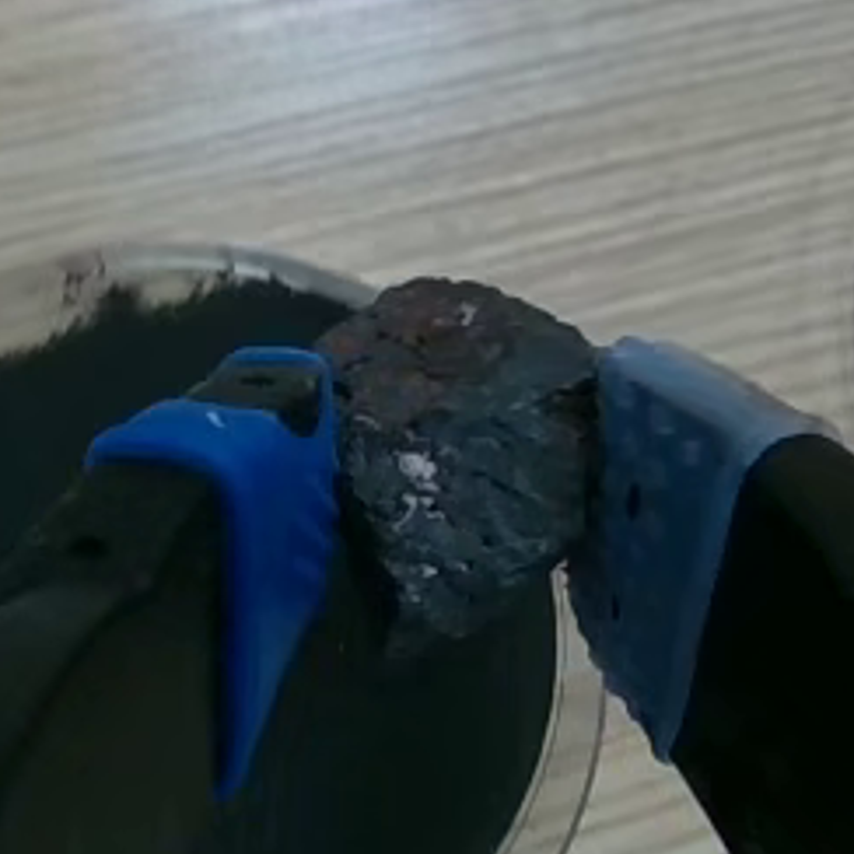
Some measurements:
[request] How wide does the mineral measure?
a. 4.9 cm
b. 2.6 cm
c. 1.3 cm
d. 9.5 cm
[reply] b
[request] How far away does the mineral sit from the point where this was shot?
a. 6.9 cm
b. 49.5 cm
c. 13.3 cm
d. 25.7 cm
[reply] c
